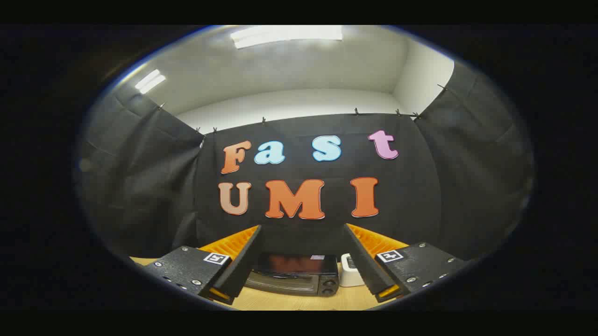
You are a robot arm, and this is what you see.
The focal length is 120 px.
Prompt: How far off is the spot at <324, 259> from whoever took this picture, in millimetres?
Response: About 613 millimetres from the camera.

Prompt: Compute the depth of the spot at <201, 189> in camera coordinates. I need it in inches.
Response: Around 44.5 inches.

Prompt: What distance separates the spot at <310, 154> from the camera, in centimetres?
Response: The depth is 93.6 centimetres.

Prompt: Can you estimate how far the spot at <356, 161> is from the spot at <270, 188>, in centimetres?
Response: Looks like 77.8 centimetres.

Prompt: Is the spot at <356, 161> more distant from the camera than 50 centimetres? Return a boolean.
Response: true

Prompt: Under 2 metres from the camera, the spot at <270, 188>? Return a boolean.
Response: true

